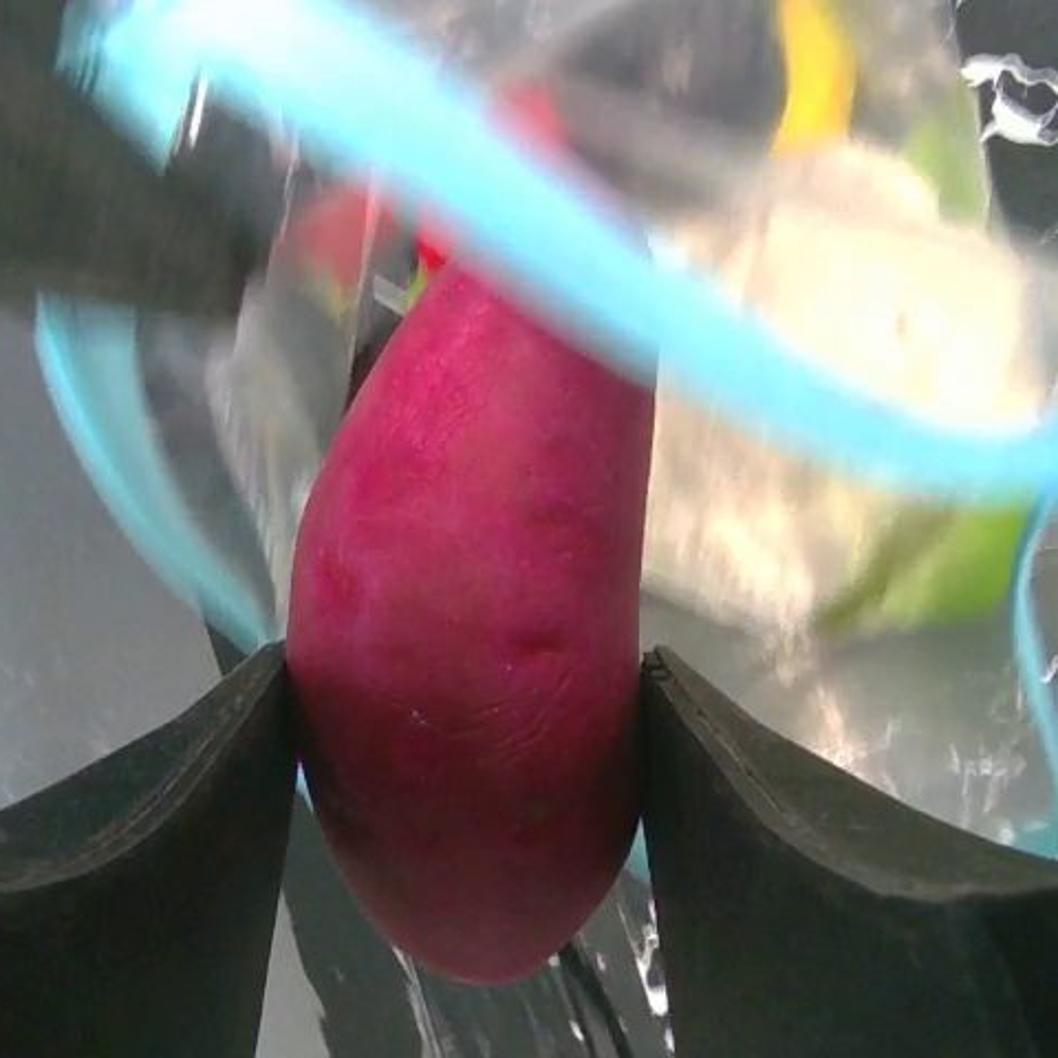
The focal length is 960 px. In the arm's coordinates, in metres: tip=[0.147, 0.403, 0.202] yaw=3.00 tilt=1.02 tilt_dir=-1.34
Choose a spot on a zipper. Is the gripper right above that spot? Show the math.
Zipper: pixel (607, 276)
Spot straight below the gripper: (470, 661)
Error right in the picture ≈ 0.039 m
Error up in the picture ≈ 0.044 m
Picture right, in the arm's axes = (cos(yaw), sin(yaw)) = (cos(3.00), sin(3.00)) = (-0.990, 0.141)
Picture up, in the arm's axes = (-sin(yaw), cos(yaw)) = (-0.141, -0.990)
Move = error right * picture right + error up * picture up = 0.039 * (-0.990, 0.141) + 0.044 * (-0.141, -0.990) = (-0.045, -0.038) m
Goal = tip + move = (0.147, 0.403) + (-0.045, -0.038) = (0.102, 0.365) m
Distance to move = sqrt((-0.045)^2 + (-0.038)^2) = 0.059 m
Lined up (within 0.02 m)? 0.059 >= 0.02, so no
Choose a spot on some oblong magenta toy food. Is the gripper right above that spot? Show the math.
Oblong magenta toy food: pixel (474, 618)
Spot straight below the gripper: (470, 661)
Error right in the picture ≈ 0.018 m
Error up in the picture ≈ 0.008 m
Picture right, in the arm's axes = (cos(yaw), sin(yaw)) = (cos(3.00), sin(3.00)) = (-0.990, 0.141)
Picture up, in the arm's axes = (-sin(yaw), cos(yaw)) = (-0.141, -0.990)
Move = error right * picture right + error up * picture up = 0.018 * (-0.990, 0.141) + 0.008 * (-0.141, -0.990) = (-0.019, -0.005) m
Goal = tip + move = (0.147, 0.403) + (-0.019, -0.005) = (0.128, 0.398) m
Distance to move = sqrt((-0.019)^2 + (-0.005)^2) = 0.01965 m
Lined up (within 0.02 m)? 0.01965 < 0.02, so yes
